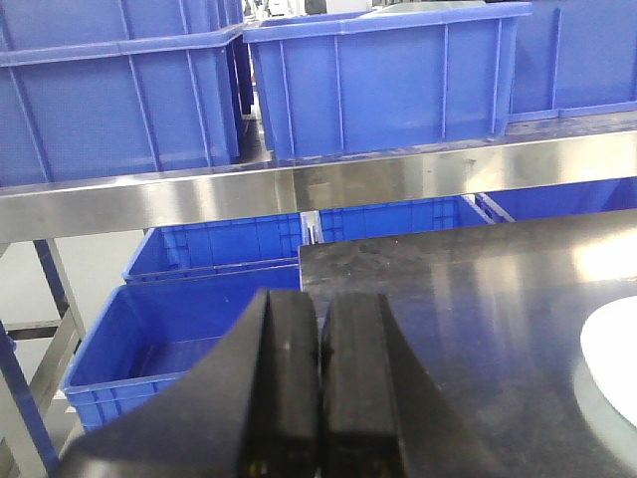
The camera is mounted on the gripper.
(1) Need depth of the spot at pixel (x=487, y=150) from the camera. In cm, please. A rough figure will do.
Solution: About 60 cm
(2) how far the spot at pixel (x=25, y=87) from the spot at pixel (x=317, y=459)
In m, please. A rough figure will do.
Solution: About 0.64 m
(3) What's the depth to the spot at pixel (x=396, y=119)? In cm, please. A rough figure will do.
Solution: About 65 cm
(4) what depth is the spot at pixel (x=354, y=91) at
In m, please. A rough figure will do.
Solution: About 0.63 m
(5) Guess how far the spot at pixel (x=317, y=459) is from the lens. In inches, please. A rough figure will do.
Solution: About 3 in
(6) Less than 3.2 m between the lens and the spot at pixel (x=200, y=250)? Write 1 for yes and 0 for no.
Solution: 1
